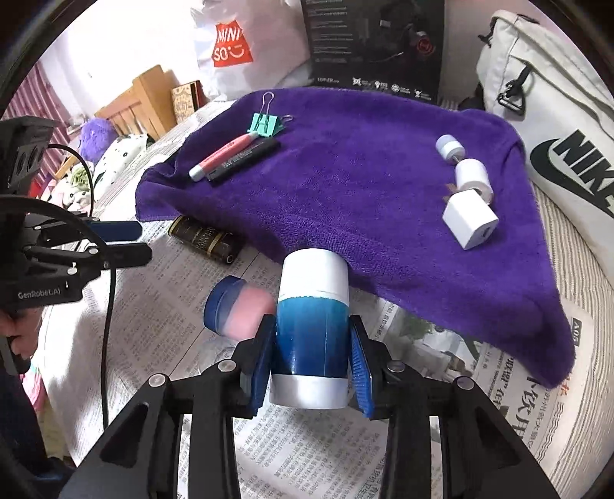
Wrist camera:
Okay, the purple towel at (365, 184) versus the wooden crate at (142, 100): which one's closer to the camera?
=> the purple towel
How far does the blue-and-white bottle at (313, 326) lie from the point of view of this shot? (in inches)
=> approx. 3.7 in
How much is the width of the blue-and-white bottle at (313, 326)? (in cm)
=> approx. 3.3 cm
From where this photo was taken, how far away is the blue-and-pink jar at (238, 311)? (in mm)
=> approx. 123 mm
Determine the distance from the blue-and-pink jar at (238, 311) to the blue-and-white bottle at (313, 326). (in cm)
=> approx. 4.9 cm
